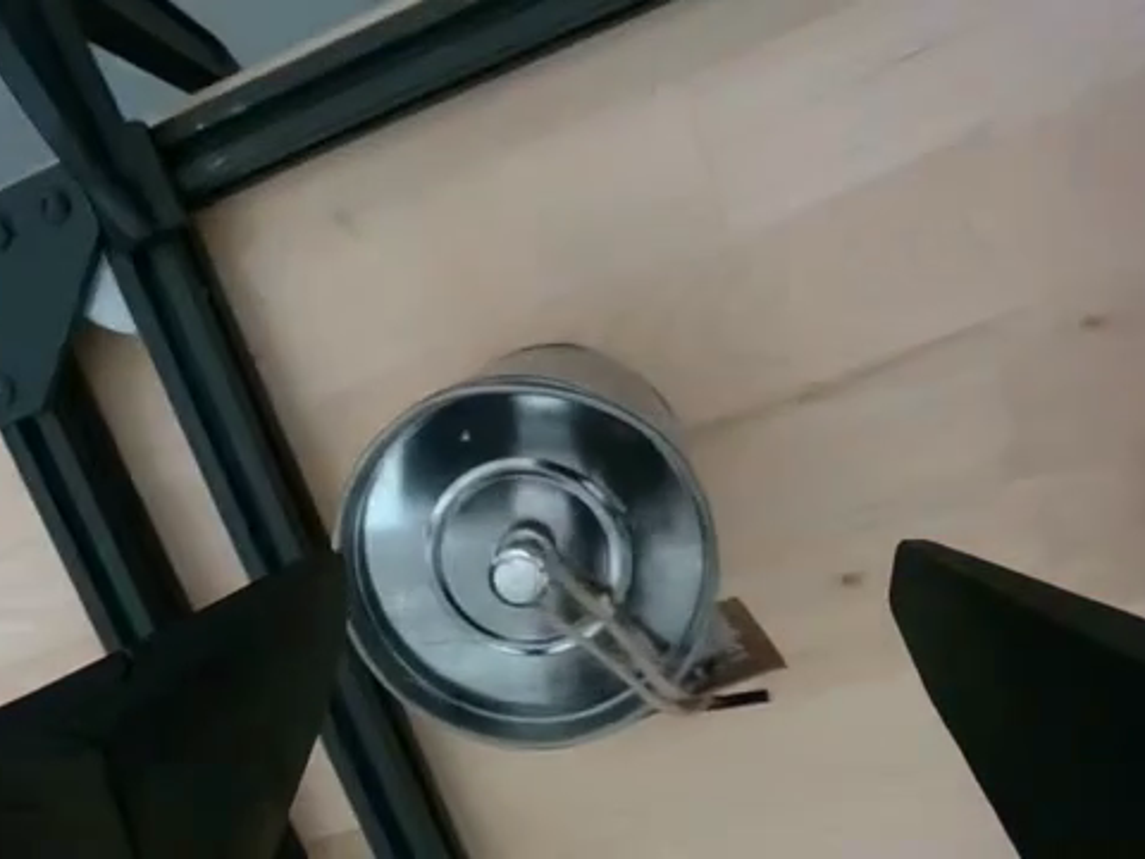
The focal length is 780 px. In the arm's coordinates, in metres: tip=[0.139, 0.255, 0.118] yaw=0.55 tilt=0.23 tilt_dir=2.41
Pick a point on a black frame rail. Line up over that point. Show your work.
Black frame rail: pixel (3, 258)
Where the gripper would land: (610, 523)
Offset right in the image ≈ -0.164 m
Offset up in the image ≈ 0.055 m
Image right, in the arm's axes = (cos(yaw), sin(yaw)) = (cos(0.55), sin(0.55)) = (0.853, 0.523)
Image up, in the arm's axes = (-sin(yaw), cos(yaw)) = (-0.523, 0.853)
Move = offset right * image right + offset up * image up = -0.164 * (0.853, 0.523) + 0.055 * (-0.523, 0.853) = (-0.169, -0.039) m
Goal = tip + move = (0.139, 0.255) + (-0.169, -0.039) = (-0.030, 0.216) m
Length of the move = sqrt((-0.169)^2 + (-0.039)^2) = 0.173 m
Lined up before the move (within 0.02 m)? 0.173 >= 0.02, so no
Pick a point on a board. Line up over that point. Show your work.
Board: pixel (910, 218)
Where the gripper would land: (610, 523)
Offset right in the image ≈ 0.083 m
Offset up in the image ≈ 0.066 m
Image right, in the arm's axes = (cos(yaw), sin(yaw)) = (cos(0.55), sin(0.55)) = (0.853, 0.523)
Image up, in the arm's axes = (-sin(yaw), cos(yaw)) = (-0.523, 0.853)
Move = offset right * image right + offset up * image up = 0.083 * (0.853, 0.523) + 0.066 * (-0.523, 0.853) = (0.036, 0.100) m
Goal = tip + move = (0.139, 0.255) + (0.036, 0.100) = (0.175, 0.355) m
Length of the move = sqrt(0.036^2 + 0.100^2) = 0.106 m
Lined up before the move (within 0.02 m)? 0.106 >= 0.02, so no
